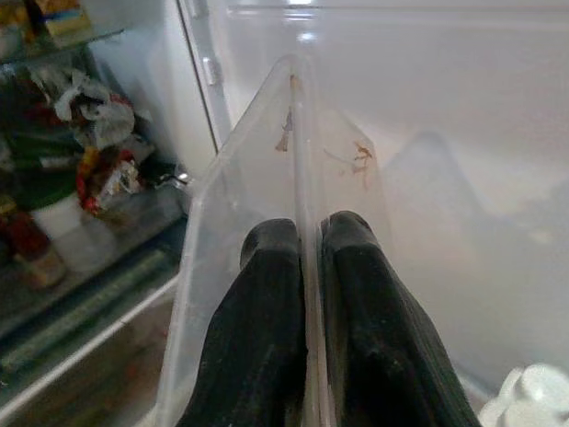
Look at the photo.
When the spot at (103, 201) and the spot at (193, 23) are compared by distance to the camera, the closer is the spot at (193, 23).
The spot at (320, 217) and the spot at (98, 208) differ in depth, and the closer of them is the spot at (320, 217).
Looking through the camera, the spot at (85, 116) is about 23 inches away.
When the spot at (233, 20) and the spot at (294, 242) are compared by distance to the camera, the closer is the spot at (294, 242).
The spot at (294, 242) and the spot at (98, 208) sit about 24 inches from each other.
